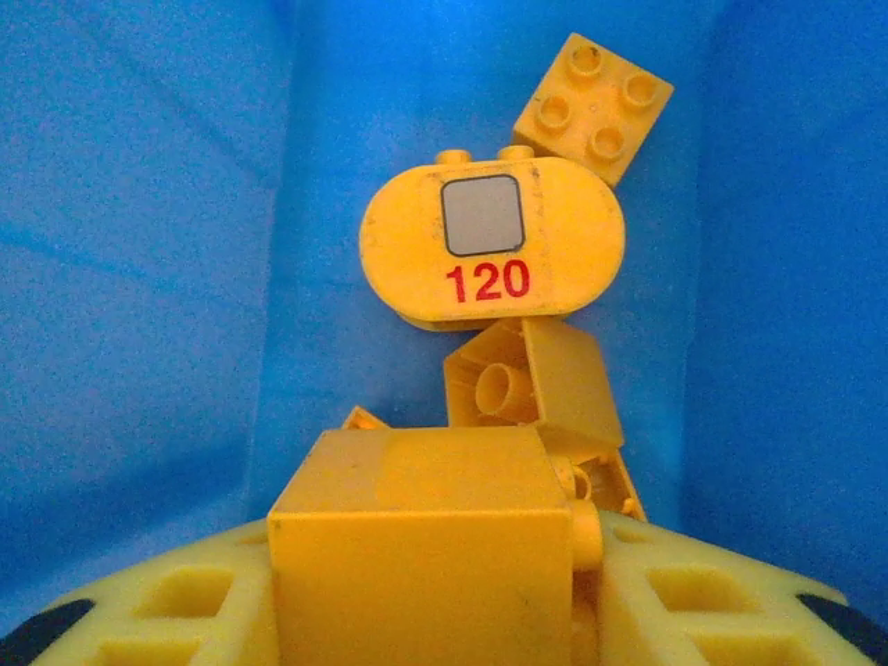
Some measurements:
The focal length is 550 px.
Query: Suppose a coordinate system puts the yellow brick located at (416, 534) at a higher x than the square four-stud brick located at (593, 108). Toward which image side, right or left, does x increase?
Result: left
Query: To tow the square four-stud brick located at (593, 108) toward the nearer side edge of the picture, do you pull it right?
Result: yes
Query: Would the yellow brick located at (416, 534) take up more of the picture if it were relocated to the hollow brick located at (534, 382)'s position?
Result: no
Query: A rangefinder aimed at the yellow brick located at (416, 534) accidentally measured the hollow brick located at (534, 382) instead. Is the resulting reading for the yellow brick located at (416, 534) too high or too low?
Result: too high
Query: Scanning upward from the bottom edge of the image, which of the hollow brick located at (534, 382) or the square four-stud brick located at (593, 108) do you hit last?
Result: the square four-stud brick
